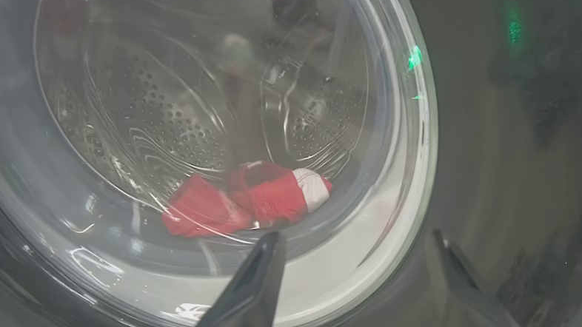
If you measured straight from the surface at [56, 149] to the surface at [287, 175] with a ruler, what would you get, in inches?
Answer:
Looks like 7.8 in.
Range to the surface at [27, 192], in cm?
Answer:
Around 30.7 cm.
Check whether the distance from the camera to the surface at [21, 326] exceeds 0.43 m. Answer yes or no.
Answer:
no
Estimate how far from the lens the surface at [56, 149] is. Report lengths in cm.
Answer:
Roughly 33.6 cm from the viewpoint.
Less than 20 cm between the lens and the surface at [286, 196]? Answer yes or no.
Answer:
no
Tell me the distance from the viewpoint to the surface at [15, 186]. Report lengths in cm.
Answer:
30.1 cm.
